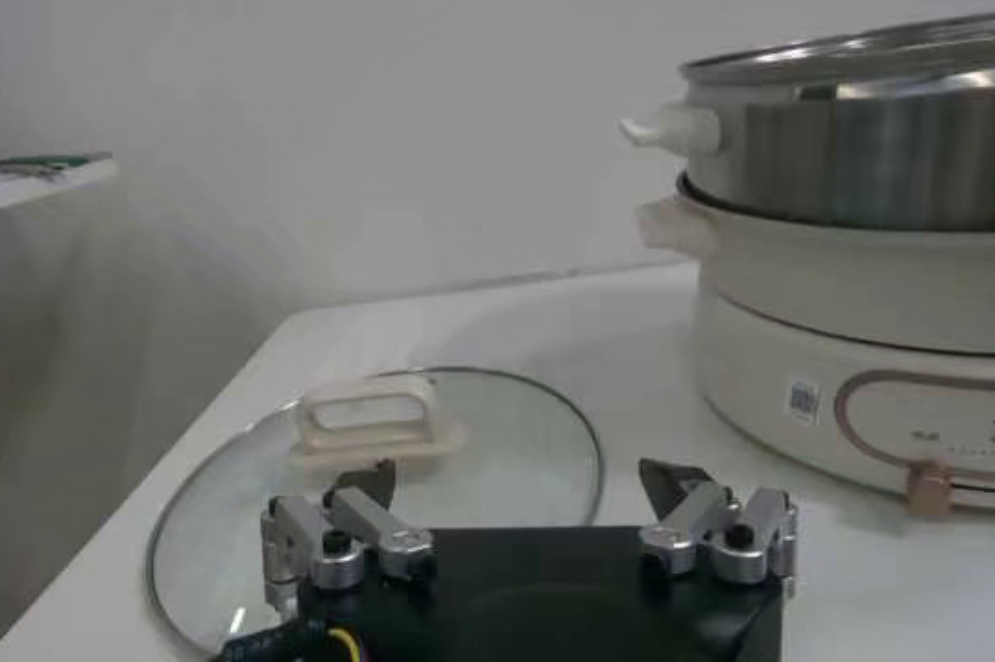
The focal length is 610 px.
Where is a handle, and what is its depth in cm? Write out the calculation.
Pixel: (676, 227)
Opposite edges: (673, 249), (684, 201)
Apparent size = sqrt((684 - 673)^2 + (249 - 201)^2) = 49 px
Actual size ≈ 3.0 cm
Depth = focal length * actual size / apparent size = 610 * 3.0 / 49 = 37.3 cm
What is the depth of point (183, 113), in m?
0.655
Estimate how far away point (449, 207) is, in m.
0.683
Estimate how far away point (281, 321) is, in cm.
74.6
